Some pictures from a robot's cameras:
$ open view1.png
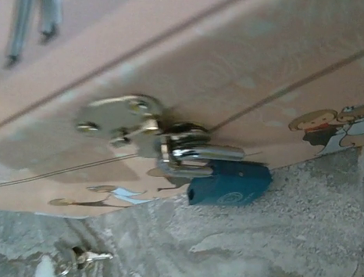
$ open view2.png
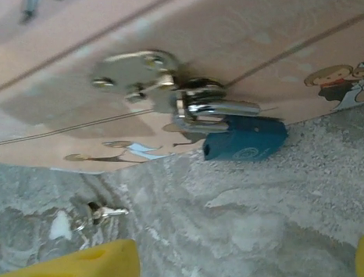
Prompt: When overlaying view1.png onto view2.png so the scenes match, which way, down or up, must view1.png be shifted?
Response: up

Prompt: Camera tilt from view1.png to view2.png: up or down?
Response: down

